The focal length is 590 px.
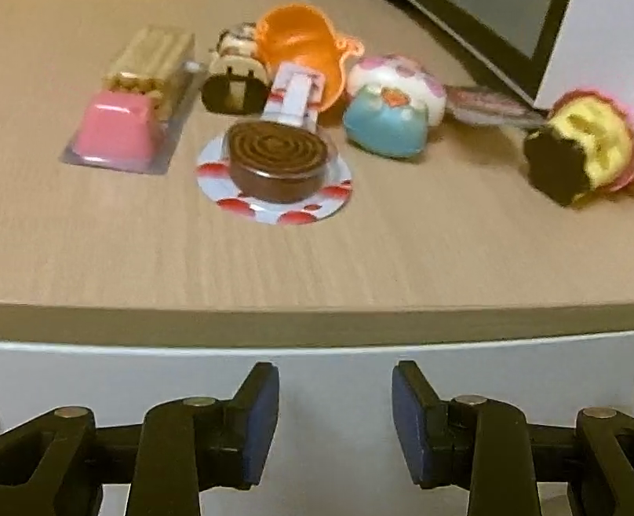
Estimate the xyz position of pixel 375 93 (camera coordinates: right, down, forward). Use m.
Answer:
(0.027, -0.076, 0.271)

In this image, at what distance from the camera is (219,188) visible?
0.766 feet

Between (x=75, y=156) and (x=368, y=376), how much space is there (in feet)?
0.485

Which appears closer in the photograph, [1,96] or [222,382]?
[222,382]

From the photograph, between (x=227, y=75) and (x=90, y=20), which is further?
(x=90, y=20)

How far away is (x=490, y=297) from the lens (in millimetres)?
211

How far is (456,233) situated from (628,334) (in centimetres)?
8.8

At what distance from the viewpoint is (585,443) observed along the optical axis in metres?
0.086

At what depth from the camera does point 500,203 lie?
265mm

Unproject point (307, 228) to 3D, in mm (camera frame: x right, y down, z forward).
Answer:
(-3, -11, 224)

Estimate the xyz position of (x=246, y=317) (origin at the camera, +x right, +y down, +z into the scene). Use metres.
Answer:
(-0.022, 0.019, 0.187)

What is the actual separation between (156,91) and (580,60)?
0.754 ft

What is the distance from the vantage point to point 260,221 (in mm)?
223

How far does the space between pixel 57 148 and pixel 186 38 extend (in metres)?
0.106

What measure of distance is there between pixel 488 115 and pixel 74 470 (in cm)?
24.3

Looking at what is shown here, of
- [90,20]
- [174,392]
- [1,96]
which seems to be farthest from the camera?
[90,20]

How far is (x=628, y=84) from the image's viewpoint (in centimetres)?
32.1

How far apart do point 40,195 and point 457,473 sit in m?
0.181

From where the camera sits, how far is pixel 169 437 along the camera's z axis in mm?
91

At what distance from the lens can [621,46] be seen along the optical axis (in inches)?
12.00

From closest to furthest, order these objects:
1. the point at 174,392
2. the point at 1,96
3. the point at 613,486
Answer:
the point at 613,486 → the point at 174,392 → the point at 1,96

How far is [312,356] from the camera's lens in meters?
0.200

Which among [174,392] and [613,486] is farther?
[174,392]
